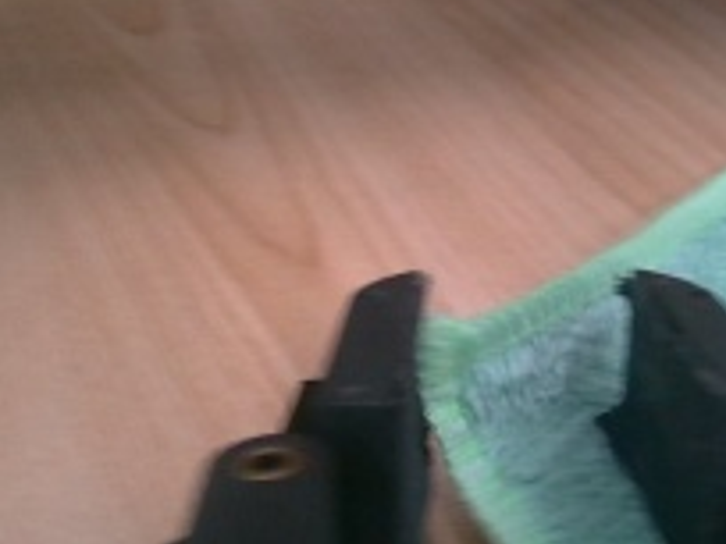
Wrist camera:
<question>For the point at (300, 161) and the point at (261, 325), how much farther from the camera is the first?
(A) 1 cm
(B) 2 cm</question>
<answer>(B)</answer>
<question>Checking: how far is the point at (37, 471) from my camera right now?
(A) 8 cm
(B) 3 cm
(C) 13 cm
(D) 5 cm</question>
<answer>(C)</answer>
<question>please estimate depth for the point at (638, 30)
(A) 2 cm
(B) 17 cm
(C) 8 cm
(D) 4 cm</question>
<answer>(B)</answer>
